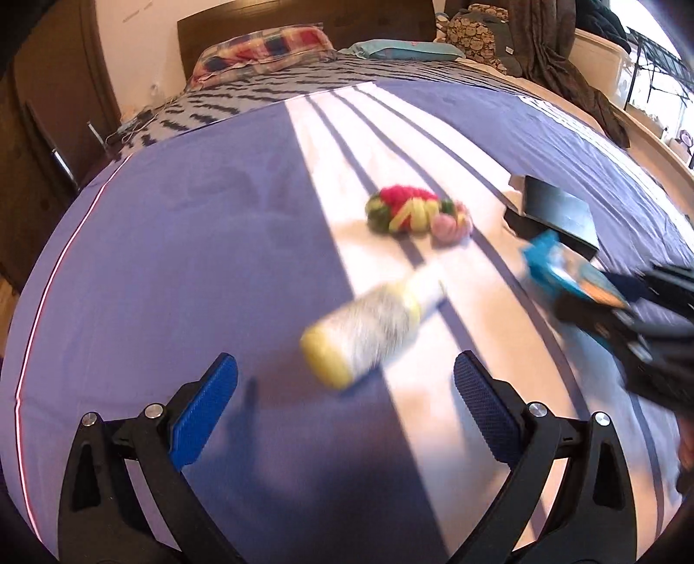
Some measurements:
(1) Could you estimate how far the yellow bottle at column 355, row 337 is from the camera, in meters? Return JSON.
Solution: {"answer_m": 0.107}
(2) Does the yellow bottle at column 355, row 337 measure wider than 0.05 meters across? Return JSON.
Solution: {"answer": false}
